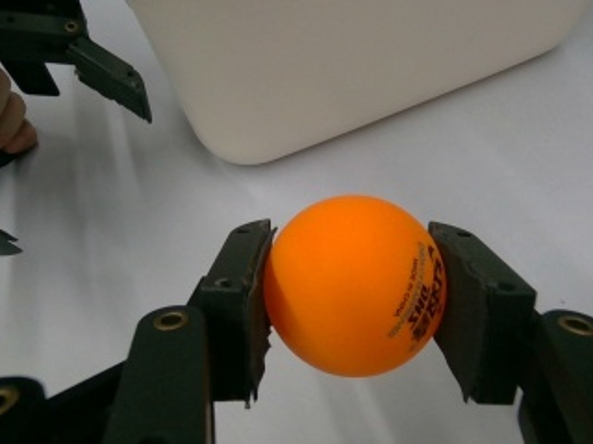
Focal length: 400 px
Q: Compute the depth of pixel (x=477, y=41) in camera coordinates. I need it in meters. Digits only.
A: 0.207
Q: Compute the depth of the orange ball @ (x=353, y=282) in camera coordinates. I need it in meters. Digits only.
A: 0.065
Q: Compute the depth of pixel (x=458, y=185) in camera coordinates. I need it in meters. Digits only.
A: 0.206
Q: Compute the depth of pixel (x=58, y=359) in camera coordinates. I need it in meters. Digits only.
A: 0.186
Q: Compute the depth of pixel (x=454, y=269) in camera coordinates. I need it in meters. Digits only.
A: 0.076
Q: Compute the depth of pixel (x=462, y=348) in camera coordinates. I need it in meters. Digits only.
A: 0.071
